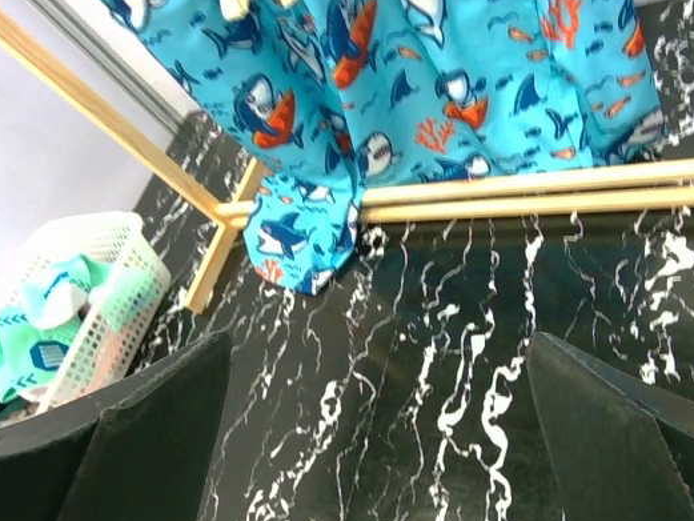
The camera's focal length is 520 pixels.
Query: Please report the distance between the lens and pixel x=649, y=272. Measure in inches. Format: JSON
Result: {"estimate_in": 17}
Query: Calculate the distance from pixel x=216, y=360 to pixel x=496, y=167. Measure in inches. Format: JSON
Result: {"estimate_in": 18}
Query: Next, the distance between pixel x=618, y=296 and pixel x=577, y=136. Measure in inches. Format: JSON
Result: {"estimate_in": 6}
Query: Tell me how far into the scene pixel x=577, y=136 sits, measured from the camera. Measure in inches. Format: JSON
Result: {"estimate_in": 18}
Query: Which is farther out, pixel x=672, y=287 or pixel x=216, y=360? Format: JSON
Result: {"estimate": "pixel x=672, y=287"}
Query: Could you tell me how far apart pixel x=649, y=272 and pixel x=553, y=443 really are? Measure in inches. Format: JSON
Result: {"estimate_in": 15}
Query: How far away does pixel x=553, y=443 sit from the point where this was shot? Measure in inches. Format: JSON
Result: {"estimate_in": 5}
